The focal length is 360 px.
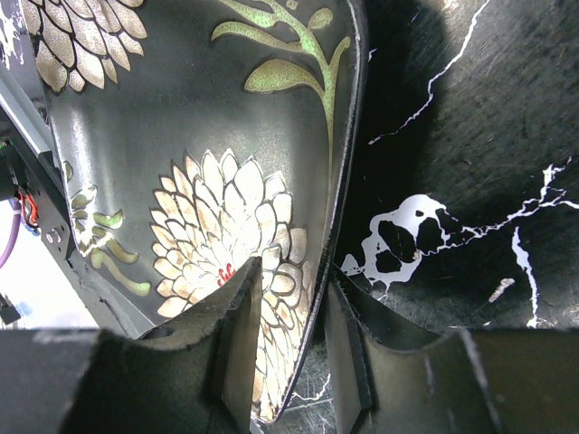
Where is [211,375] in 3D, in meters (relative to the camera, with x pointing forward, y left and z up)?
(0.064, 0.015, -0.028)

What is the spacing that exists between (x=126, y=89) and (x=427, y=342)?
0.180 metres

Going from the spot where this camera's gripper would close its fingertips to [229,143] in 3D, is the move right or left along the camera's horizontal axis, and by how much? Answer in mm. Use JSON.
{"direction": "left", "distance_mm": 26}

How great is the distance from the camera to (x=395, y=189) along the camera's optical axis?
121mm

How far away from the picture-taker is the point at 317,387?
188mm

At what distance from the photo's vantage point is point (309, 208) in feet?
0.450

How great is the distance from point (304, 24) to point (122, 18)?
93mm

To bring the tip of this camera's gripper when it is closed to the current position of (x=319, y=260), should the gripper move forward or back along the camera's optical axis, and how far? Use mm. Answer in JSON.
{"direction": "back", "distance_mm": 21}

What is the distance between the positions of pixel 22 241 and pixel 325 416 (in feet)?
1.440

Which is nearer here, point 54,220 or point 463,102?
point 463,102

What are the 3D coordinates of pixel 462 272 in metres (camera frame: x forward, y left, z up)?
(0.117, -0.056, -0.017)

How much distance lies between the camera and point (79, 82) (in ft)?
0.621

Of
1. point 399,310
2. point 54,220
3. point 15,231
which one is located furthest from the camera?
point 15,231

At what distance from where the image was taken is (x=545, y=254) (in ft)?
0.330

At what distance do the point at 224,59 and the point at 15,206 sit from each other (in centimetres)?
38.0

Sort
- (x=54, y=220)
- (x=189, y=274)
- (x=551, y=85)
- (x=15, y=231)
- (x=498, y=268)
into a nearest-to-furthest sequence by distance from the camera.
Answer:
(x=551, y=85)
(x=498, y=268)
(x=189, y=274)
(x=54, y=220)
(x=15, y=231)

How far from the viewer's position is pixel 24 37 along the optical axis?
246 mm

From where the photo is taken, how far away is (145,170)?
0.196 metres

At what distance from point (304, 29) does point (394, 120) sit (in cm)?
4.2

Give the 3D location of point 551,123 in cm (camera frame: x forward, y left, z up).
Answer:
(8.9, -6.6, 2.5)

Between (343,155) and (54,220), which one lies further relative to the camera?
(54,220)

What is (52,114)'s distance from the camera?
0.204 metres

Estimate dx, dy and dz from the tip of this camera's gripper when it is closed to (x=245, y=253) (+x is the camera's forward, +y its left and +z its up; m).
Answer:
(0.021, 0.021, 0.004)

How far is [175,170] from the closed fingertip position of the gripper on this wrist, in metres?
0.080

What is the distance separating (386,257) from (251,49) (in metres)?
0.092

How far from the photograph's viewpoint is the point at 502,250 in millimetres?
107

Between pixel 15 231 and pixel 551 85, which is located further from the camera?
pixel 15 231
